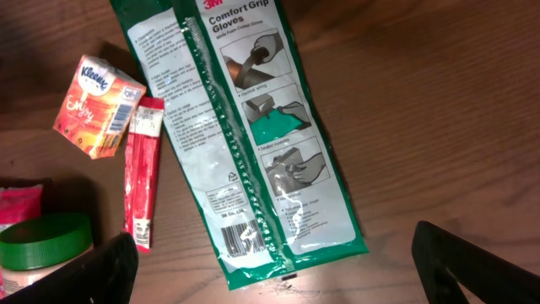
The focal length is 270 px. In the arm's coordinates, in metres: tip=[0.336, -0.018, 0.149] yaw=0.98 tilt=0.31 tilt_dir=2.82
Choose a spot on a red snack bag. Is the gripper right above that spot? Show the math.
Red snack bag: pixel (145, 126)
Where the gripper would land: (282, 169)
Gap right in the picture ≈ -0.123 m
Gap up in the picture ≈ 0.036 m
Picture right, in the arm's axes = (cos(yaw), sin(yaw)) = (cos(0.98), sin(0.98)) = (0.557, 0.830)
Picture up, in the arm's axes = (-sin(yaw), cos(yaw)) = (-0.830, 0.557)
Move = gap right × picture right + gap up × picture up = -0.123 × (0.557, 0.830) + 0.036 × (-0.830, 0.557) = (-0.098, -0.082) m
New position = tip + move = (0.336, -0.018) + (-0.098, -0.082) = (0.238, -0.100) m
Length of the move = √((-0.098)² + (-0.082)²) = 0.128 m
Lined up (within 0.02 m)? 0.128 ≥ 0.02, so no
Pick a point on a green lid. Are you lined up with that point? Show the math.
Green lid: pixel (44, 241)
Where the gripper would land: (282, 169)
Gap right in the picture ≈ -0.196 m
Gap up in the picture ≈ -0.059 m
Picture right, in the arm's axes = (cos(yaw), sin(yaw)) = (cos(0.98), sin(0.98)) = (0.557, 0.830)
Picture up, in the arm's axes = (-sin(yaw), cos(yaw)) = (-0.830, 0.557)
Move = gap right × picture right + gap up × picture up = -0.196 × (0.557, 0.830) + (-0.059) × (-0.830, 0.557) = (-0.060, -0.196) m
New position = tip + move = (0.336, -0.018) + (-0.060, -0.196) = (0.276, -0.214) m
Length of the move = √((-0.060)² + (-0.196)²) = 0.205 m
Lined up (within 0.02 m)? 0.205 ≥ 0.02, so no
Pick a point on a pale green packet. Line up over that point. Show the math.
Pale green packet: pixel (251, 148)
Where the gripper would land: (282, 169)
Gap right in the picture ≈ -0.026 m
Gap up in the picture ≈ 0.017 m
Picture right, in the arm's axes = (cos(yaw), sin(yaw)) = (cos(0.98), sin(0.98)) = (0.557, 0.830)
Picture up, in the arm's axes = (-sin(yaw), cos(yaw)) = (-0.830, 0.557)
Move = gap right × picture right + gap up × picture up = -0.026 × (0.557, 0.830) + 0.017 × (-0.830, 0.557) = (-0.029, -0.012) m
New position = tip + move = (0.336, -0.018) + (-0.029, -0.012) = (0.307, -0.030) m
Length of the move = √((-0.029)² + (-0.012)²) = 0.031 m
Lined up to begin with (within 0.02 m)? 0.031 ≥ 0.02, so no
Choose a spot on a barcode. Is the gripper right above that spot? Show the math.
Barcode: pixel (242, 236)
Where the gripper would land: (282, 169)
Gap right in the picture ≈ -0.037 m
Gap up in the picture ≈ -0.066 m
Picture right, in the arm's axes = (cos(yaw), sin(yaw)) = (cos(0.98), sin(0.98)) = (0.557, 0.830)
Picture up, in the arm's axes = (-sin(yaw), cos(yaw)) = (-0.830, 0.557)
Move = gap right × picture right + gap up × picture up = -0.037 × (0.557, 0.830) + (-0.066) × (-0.830, 0.557) = (0.034, -0.067) m
New position = tip + move = (0.336, -0.018) + (0.034, -0.067) = (0.370, -0.085) m
Length of the move = √(0.034² + (-0.067)²) = 0.075 m
Lined up (within 0.02 m)? 0.075 ≥ 0.02, so no
